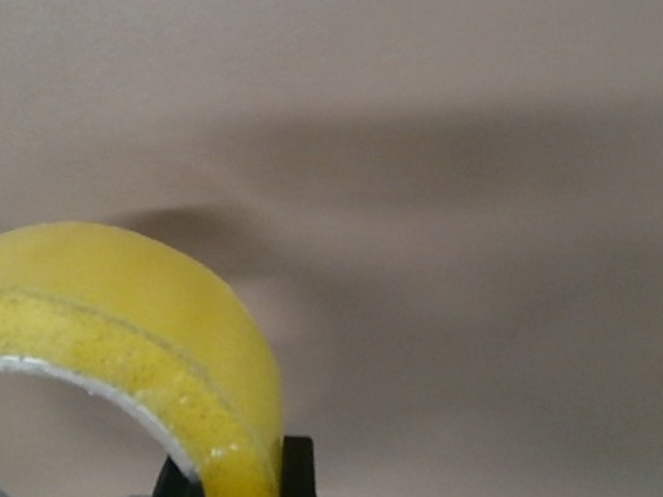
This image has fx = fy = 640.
Where in the image can you see the tape?
=> 55,408
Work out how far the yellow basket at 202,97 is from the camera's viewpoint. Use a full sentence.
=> This photo doesn't show any yellow basket.
